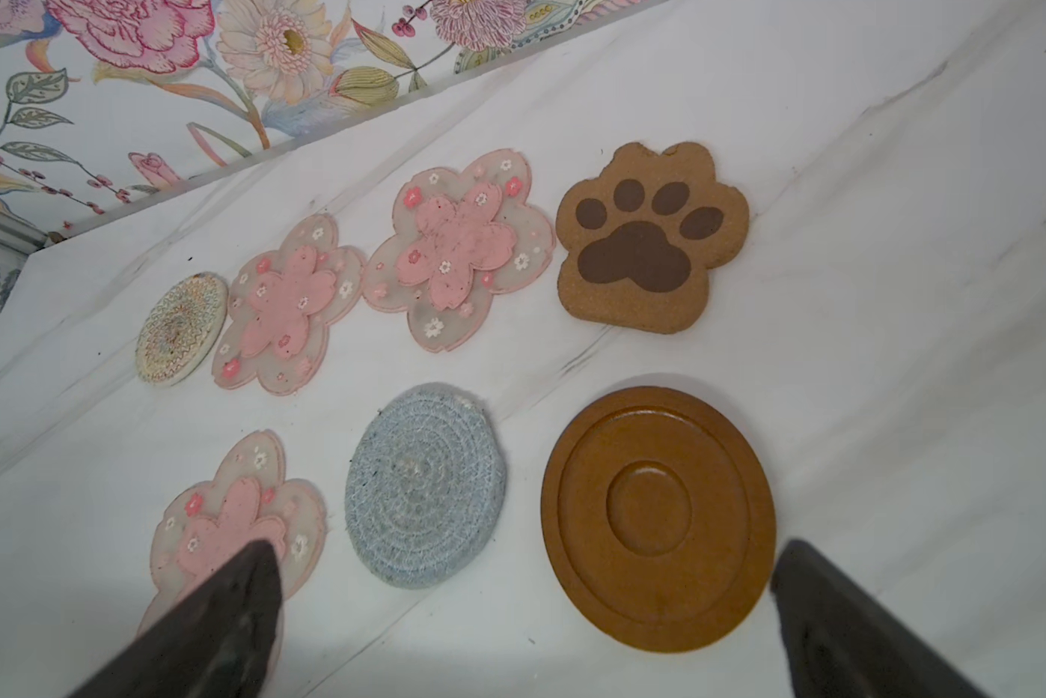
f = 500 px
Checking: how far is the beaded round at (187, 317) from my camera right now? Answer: 46.1 cm, roughly.
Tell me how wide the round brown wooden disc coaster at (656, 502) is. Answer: The round brown wooden disc coaster at (656, 502): about 10.8 cm.
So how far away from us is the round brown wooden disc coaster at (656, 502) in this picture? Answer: The round brown wooden disc coaster at (656, 502) sits about 24.2 cm away.
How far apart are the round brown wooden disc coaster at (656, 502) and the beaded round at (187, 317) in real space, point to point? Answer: Roughly 43.5 cm.
